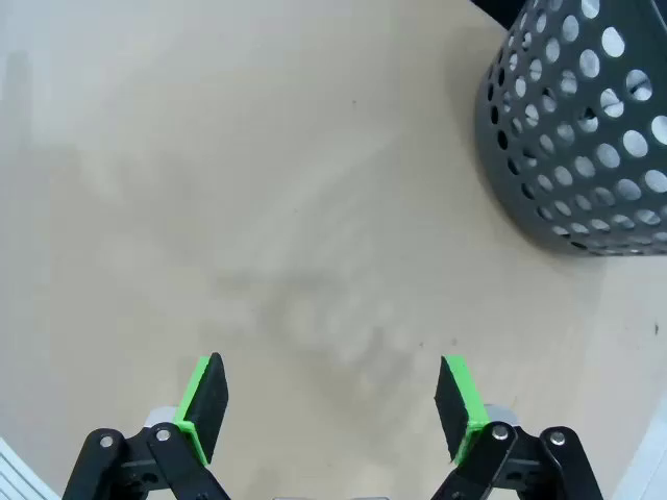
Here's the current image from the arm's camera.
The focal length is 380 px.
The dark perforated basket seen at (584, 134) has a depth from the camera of 15.9 cm.
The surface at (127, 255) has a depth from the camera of 22.7 cm.
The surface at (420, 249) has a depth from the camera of 26.2 cm.
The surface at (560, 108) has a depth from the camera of 16.8 cm.
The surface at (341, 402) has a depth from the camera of 24.0 cm.
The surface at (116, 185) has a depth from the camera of 23.0 cm.
